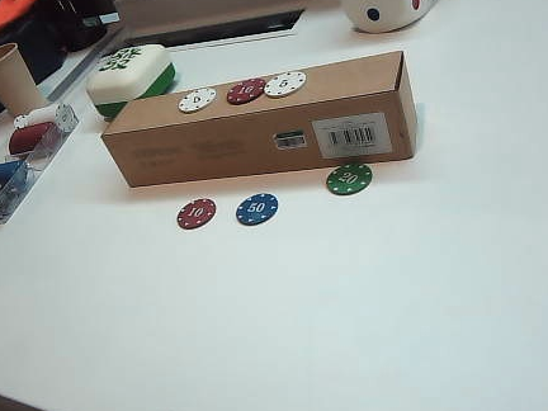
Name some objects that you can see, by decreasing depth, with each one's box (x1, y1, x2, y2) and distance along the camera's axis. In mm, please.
1. white poker chip: [178, 88, 217, 113]; 551 mm
2. red poker chip: [178, 198, 217, 230]; 530 mm
3. red poker chip: [227, 79, 266, 104]; 526 mm
4. white poker chip: [264, 71, 307, 98]; 509 mm
5. blue poker chip: [236, 193, 278, 226]; 500 mm
6. green poker chip: [326, 164, 373, 195]; 484 mm
7. brown cardboard box: [101, 52, 416, 186]; 462 mm

